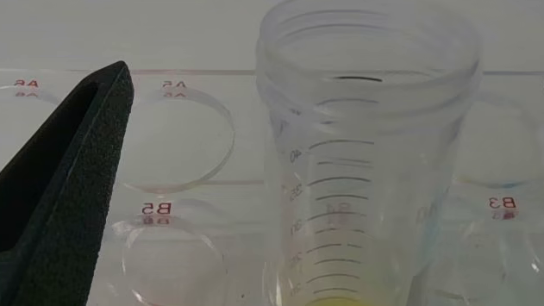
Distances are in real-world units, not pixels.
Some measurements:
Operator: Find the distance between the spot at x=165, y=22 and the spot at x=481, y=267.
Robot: It comes to 10.6 inches.
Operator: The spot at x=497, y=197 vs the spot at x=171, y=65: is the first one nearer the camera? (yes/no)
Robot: yes
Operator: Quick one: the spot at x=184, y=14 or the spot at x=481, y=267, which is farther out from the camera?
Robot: The spot at x=184, y=14.
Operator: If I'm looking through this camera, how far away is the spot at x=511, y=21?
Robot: Close to 16.3 inches.
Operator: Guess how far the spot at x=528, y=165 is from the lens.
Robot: Somewhere near 12.8 inches.
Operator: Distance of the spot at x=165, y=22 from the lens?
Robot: The depth is 15.9 inches.
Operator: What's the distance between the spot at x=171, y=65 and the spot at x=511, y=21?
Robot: Estimated: 10.3 inches.
